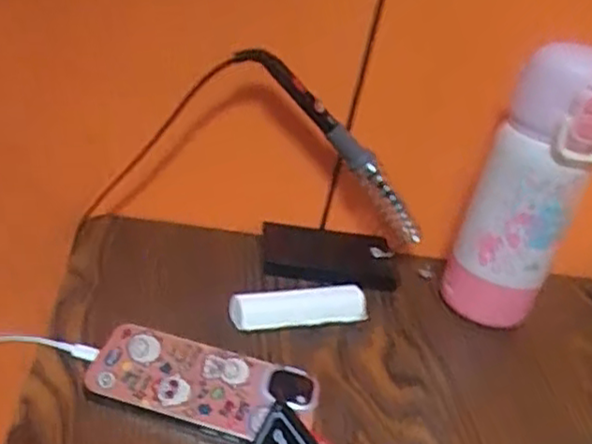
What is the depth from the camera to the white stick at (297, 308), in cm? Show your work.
Edges: (228, 313), (366, 301)
Physical size parallel to the image plane ≈ 11.0 cm
Size in the image = √((366 - 228)² + (313 - 301)²) = 139 px
Focal length ≈ 680 px
Depth = focal length × physical size / size in the image = 680 × 11.0 / 139 = 53.8 cm
